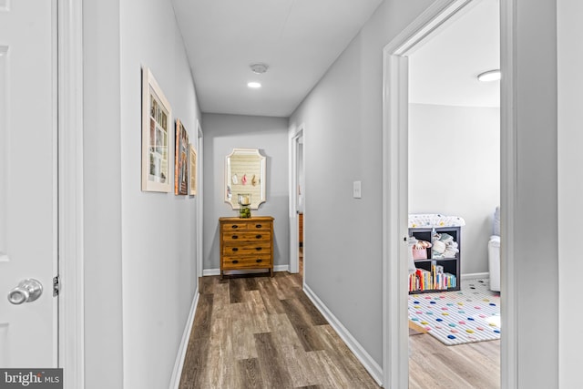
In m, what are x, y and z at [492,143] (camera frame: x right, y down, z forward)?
(2.86, -0.73, 4.63)

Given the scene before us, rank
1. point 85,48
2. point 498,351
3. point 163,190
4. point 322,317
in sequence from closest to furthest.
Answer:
point 85,48
point 163,190
point 498,351
point 322,317

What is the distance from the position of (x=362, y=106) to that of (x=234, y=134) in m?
2.88

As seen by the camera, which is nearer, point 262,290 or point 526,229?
point 526,229

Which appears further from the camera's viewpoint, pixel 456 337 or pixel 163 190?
pixel 456 337

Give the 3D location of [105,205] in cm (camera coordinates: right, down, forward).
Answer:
(-58, 3, 101)

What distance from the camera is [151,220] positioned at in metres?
1.45

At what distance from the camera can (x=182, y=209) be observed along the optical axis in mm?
2477

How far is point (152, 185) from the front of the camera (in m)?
1.39

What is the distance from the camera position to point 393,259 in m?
1.95

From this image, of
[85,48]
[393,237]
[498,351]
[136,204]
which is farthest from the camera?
[498,351]

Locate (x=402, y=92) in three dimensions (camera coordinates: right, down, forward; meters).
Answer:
(0.66, -0.61, 1.95)

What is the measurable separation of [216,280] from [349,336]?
8.09 ft

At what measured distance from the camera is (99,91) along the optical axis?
1.01 m

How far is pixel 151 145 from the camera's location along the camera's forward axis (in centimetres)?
141

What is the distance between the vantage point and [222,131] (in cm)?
485

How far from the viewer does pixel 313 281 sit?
3664 mm

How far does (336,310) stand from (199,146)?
2.81 metres

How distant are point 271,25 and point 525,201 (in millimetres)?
1970

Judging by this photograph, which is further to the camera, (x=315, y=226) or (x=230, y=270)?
(x=230, y=270)

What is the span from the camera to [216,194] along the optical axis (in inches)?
191

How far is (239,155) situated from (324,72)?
83.2 inches

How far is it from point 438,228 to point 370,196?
232cm
